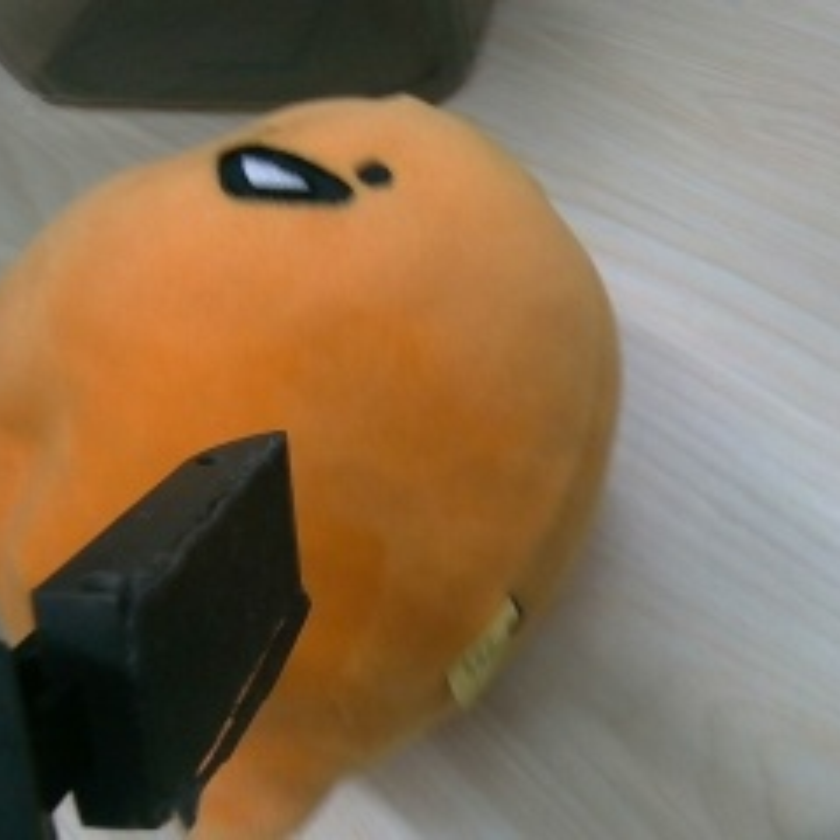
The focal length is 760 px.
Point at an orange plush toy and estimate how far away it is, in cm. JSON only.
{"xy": [316, 281], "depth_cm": 12.5}
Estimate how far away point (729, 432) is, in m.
0.209
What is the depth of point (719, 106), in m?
0.270
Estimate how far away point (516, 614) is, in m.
0.142
